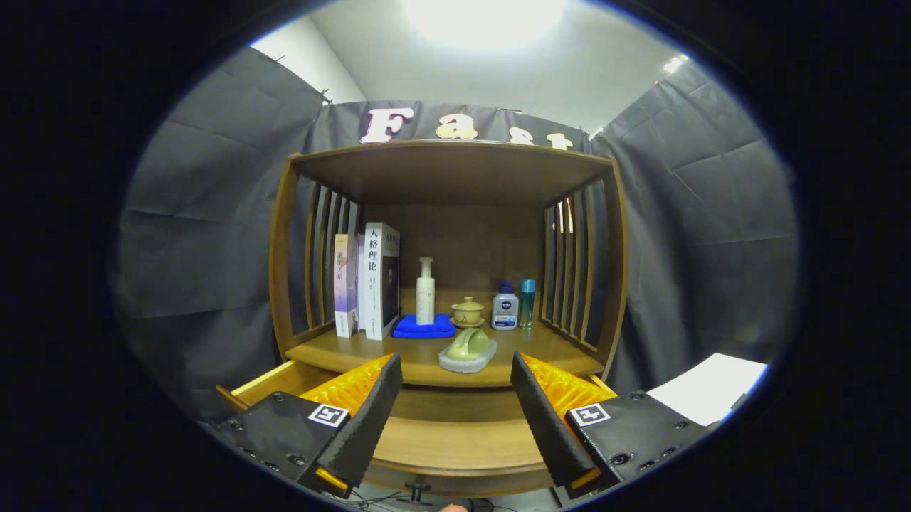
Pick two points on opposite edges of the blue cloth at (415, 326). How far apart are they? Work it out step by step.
Actual size ~ 12.5 cm
Opposite edges: (395, 328), (454, 325)
Size in the image = sqrt((454 - 395)**2 + (328 - 325)**2) = 59 px
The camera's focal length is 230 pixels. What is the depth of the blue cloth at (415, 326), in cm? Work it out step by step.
Distance = focal length * actual size / size in the image = 230 * 12.5 / 59 = 48.7 cm
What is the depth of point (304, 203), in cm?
80.4
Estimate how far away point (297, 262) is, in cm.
79.0
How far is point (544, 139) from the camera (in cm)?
134.2
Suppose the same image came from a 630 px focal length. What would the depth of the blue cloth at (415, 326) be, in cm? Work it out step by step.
Distance = focal length * actual size / size in the image = 630 * 12.5 / 59 = 133.5 cm
